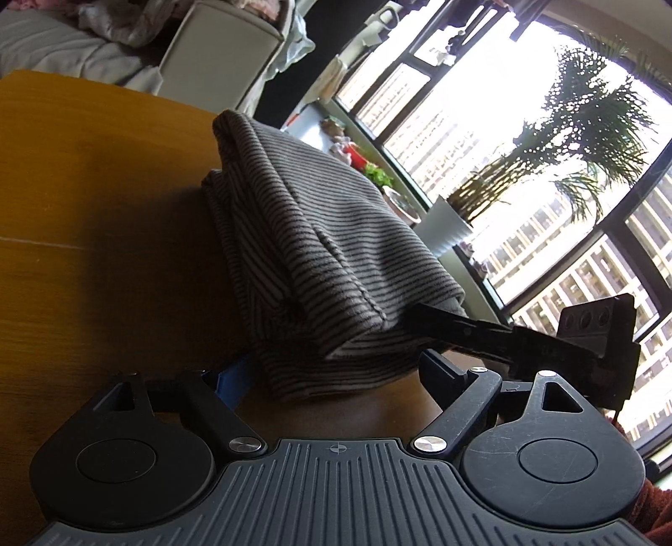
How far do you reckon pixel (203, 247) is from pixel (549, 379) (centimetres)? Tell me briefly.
It's about 20.6 cm.
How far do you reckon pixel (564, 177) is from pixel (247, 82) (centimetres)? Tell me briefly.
It's about 181.9 cm.
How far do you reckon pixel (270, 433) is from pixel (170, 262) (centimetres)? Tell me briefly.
It's about 11.6 cm.
